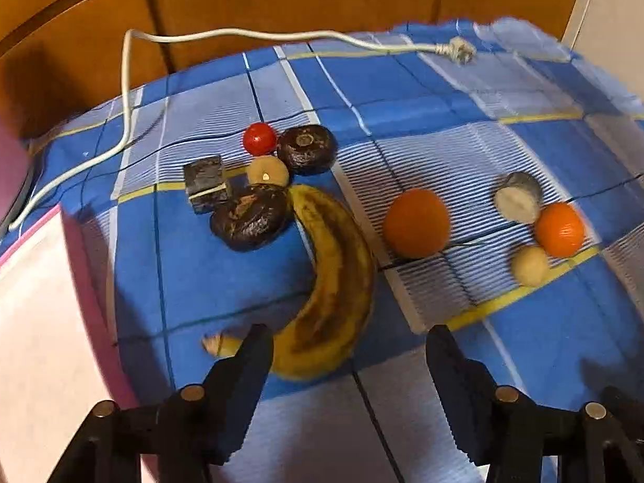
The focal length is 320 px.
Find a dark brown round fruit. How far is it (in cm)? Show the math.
Pixel: (306, 150)
Edge pixels: (276, 150), (336, 150)
Size in the image = 336 - 276 = 60 px
Real size: about 4.2 cm
Distance from the camera = focal length * real size / size in the image = 320 * 4.2 / 60 = 22.4 cm
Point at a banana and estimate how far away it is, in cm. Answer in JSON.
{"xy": [321, 337], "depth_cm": 14.2}
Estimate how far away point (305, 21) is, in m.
0.347
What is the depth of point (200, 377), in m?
0.144
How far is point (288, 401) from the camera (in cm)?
14.3
